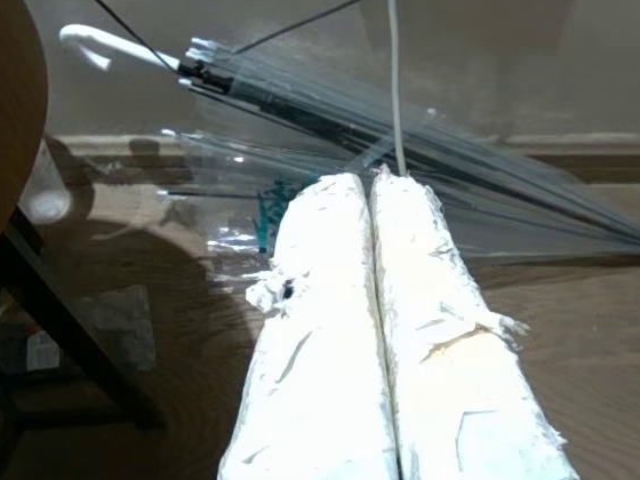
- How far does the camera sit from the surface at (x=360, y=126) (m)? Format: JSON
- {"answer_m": 0.725}
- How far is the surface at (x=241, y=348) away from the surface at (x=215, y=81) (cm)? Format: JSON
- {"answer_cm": 29.5}
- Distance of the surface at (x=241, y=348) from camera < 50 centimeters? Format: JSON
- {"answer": false}
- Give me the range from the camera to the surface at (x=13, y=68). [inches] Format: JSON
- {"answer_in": 14.5}
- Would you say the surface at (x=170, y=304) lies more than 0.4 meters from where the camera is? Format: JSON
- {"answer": true}
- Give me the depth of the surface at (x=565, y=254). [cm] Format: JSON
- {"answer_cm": 81.7}
